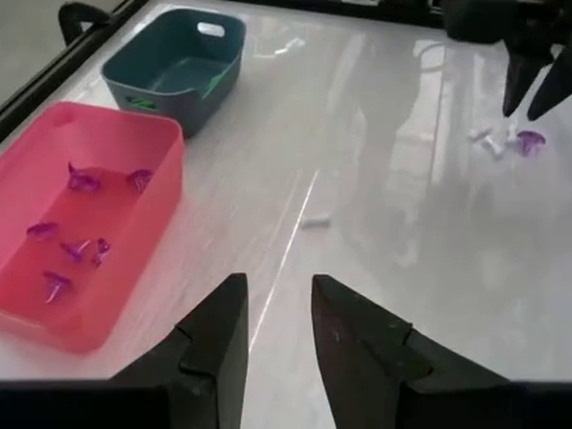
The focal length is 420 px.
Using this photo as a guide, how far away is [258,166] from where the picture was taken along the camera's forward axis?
394 mm

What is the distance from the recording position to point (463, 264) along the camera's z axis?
1.103ft

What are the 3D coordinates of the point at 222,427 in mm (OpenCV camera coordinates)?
(-10, 32, 62)

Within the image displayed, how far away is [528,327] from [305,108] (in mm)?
279

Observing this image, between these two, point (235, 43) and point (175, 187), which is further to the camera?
point (235, 43)

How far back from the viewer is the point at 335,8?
58.1 cm

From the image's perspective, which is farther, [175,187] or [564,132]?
[564,132]

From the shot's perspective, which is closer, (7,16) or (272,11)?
(272,11)

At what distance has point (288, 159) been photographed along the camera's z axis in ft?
1.32

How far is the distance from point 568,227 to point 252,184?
0.857 ft

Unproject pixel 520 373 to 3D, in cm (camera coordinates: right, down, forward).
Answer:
(14.9, 10.2, 28.4)

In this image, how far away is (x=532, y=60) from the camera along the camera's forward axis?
32.5 centimetres

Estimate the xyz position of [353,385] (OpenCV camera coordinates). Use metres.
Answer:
(0.012, 0.031, 0.078)

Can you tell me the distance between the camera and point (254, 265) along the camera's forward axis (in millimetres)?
325

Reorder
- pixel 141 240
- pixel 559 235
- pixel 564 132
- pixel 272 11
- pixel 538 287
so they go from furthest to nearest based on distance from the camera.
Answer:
1. pixel 272 11
2. pixel 564 132
3. pixel 559 235
4. pixel 538 287
5. pixel 141 240

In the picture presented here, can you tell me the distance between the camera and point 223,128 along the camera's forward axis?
0.43m

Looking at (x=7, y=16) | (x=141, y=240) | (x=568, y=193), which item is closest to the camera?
(x=141, y=240)

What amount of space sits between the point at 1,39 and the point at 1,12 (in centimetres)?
33.0

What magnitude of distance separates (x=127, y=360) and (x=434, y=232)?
0.25 meters

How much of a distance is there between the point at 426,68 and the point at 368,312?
48.2cm

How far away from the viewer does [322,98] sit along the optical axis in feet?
1.52

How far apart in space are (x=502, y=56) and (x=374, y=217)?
30.8cm

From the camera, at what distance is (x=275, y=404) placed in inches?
10.29
